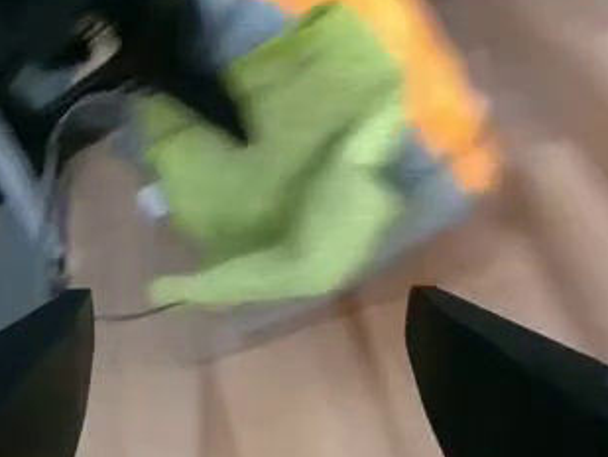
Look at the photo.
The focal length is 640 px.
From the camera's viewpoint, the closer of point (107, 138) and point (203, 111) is point (203, 111).
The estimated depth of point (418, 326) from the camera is 11 centimetres.
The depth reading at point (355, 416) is 34 centimetres.
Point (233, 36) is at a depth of 29 centimetres.
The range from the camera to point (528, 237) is 35 centimetres.
